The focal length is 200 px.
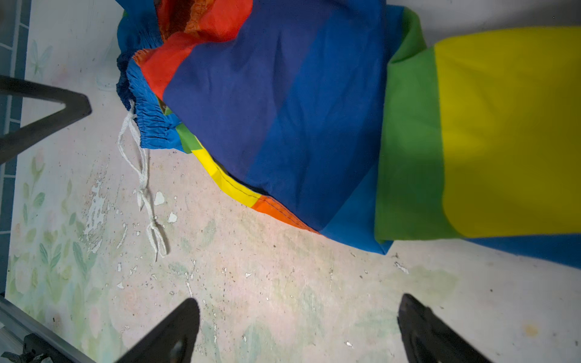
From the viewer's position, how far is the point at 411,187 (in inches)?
5.06

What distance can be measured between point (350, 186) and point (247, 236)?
0.128m

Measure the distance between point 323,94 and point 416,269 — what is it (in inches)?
5.71

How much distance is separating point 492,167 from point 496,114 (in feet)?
0.097

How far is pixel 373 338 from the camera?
17.0cm

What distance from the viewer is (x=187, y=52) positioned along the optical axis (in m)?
0.169

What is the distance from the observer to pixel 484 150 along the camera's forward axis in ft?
0.388

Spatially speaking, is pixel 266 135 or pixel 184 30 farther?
pixel 184 30

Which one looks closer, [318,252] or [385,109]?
[385,109]

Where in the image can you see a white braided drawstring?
(142,175)

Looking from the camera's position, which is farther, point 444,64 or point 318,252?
point 318,252

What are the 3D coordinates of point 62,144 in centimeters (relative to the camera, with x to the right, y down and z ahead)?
(-44.5, -7.9, 39.0)

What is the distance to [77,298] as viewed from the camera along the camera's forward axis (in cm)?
34.5

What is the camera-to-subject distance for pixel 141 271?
28.6cm

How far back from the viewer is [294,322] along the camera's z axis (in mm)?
197

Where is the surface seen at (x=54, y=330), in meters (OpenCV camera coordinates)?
(-0.437, 0.240, 0.369)

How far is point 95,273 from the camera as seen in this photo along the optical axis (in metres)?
0.328

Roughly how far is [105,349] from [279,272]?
328 mm
